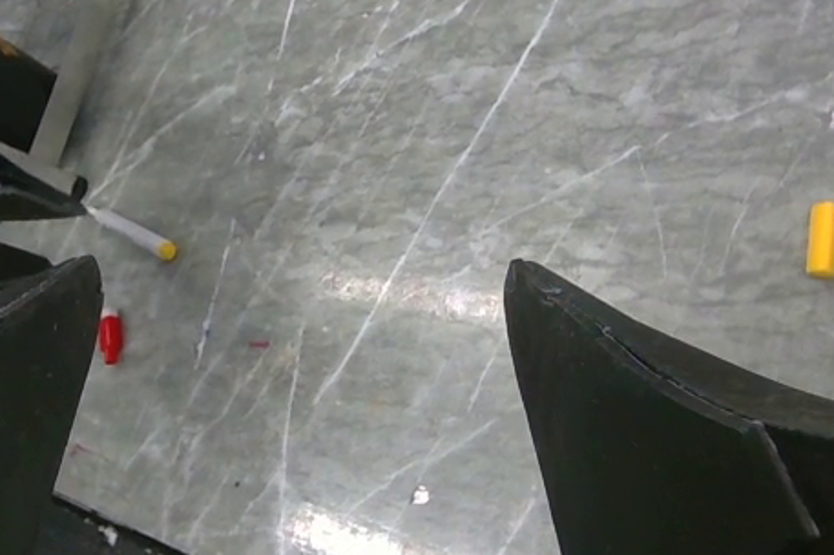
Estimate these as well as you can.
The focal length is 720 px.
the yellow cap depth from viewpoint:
11.7 inches
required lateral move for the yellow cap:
Right
